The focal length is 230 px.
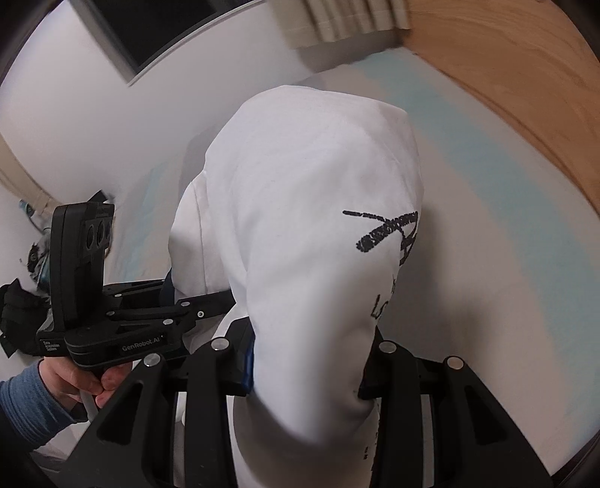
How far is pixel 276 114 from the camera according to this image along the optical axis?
5.15 inches

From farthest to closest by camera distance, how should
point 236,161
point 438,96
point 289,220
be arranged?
point 438,96
point 236,161
point 289,220

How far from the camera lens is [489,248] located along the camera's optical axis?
29.7 cm

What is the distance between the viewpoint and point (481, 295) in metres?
0.273

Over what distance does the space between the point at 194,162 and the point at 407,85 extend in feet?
2.708

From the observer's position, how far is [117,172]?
0.913 m

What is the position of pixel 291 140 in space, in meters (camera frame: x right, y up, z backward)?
(-0.007, 0.058, -0.118)

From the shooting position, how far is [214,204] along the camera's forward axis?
0.477 feet

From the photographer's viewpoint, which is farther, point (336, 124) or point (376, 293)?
point (336, 124)

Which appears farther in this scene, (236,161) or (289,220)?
(236,161)

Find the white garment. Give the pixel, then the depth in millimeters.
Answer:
(308, 210), 99 millimeters

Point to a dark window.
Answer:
(149,33)

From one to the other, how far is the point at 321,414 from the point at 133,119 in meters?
1.241

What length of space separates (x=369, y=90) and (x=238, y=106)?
0.586 meters

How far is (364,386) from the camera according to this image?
0.230 feet

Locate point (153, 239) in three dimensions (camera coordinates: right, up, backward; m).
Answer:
(-0.530, 0.019, -0.682)

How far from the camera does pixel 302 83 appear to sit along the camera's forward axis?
2.507 ft

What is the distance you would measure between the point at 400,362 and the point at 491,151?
572 mm

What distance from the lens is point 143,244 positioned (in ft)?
2.291
